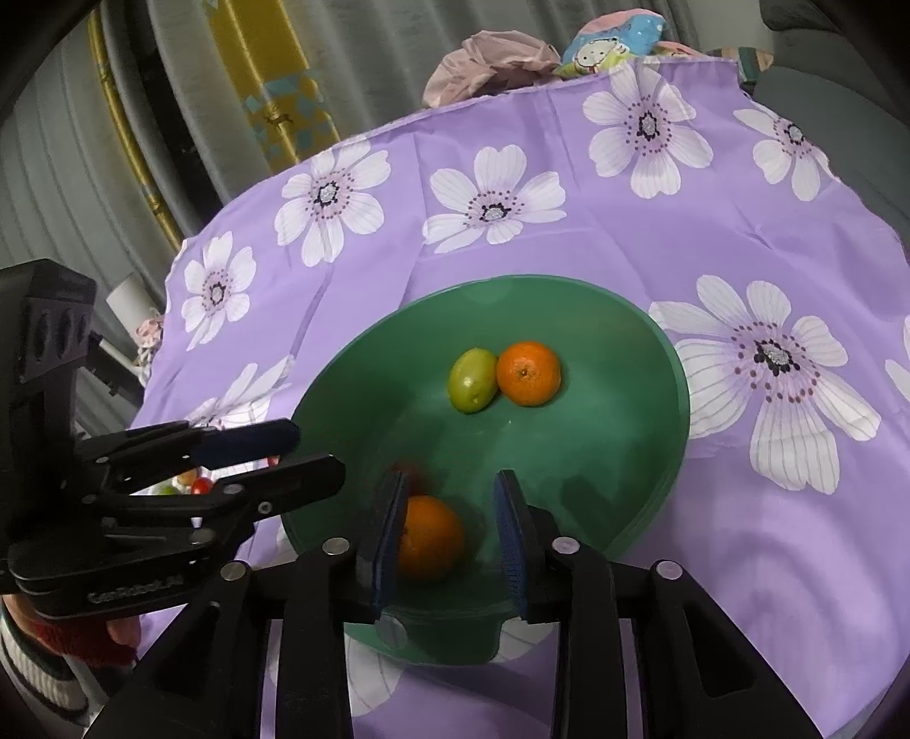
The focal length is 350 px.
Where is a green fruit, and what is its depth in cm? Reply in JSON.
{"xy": [472, 386], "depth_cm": 23.8}
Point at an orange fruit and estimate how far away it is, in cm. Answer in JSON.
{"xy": [529, 376], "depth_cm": 21.8}
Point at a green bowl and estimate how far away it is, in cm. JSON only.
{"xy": [598, 455], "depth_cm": 19.2}
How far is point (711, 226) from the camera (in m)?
0.359
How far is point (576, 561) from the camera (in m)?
0.072
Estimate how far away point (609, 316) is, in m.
0.180
